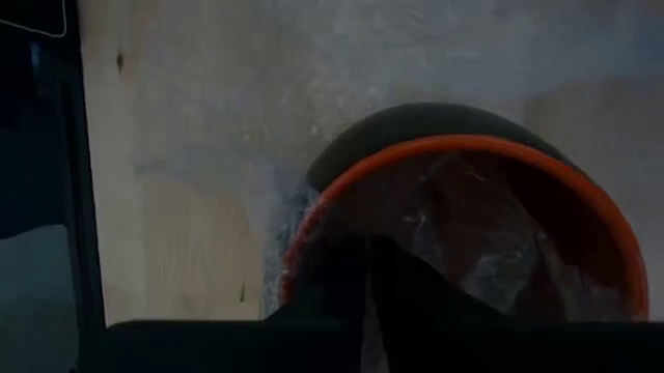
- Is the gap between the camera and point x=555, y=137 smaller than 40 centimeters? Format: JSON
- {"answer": true}
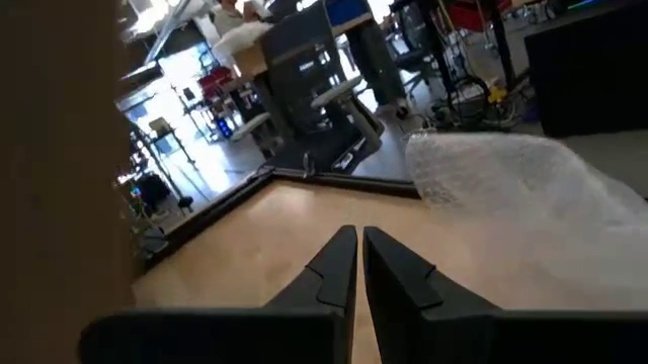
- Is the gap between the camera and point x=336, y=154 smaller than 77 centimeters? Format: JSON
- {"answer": false}
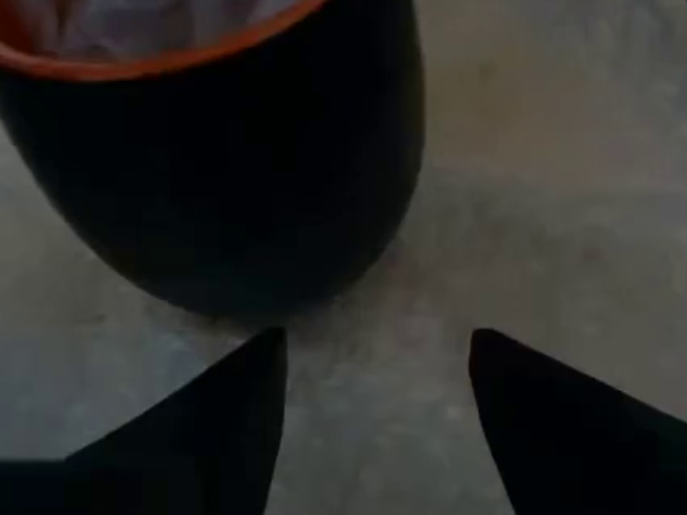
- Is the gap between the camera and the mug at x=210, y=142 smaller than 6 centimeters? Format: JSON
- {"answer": false}
